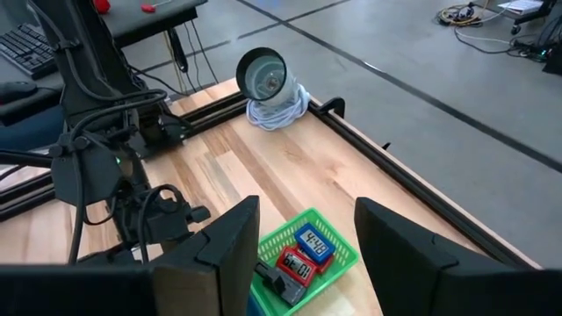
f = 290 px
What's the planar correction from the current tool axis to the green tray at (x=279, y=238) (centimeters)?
Aligning the claw with the green tray at (x=279, y=238) in the end effector's frame takes 1.5 centimeters to the left and 22.4 centimeters down.
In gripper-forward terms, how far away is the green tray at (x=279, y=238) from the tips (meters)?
Along where the gripper points, the separation between its tips and the green tray at (x=279, y=238) is 0.291 meters.
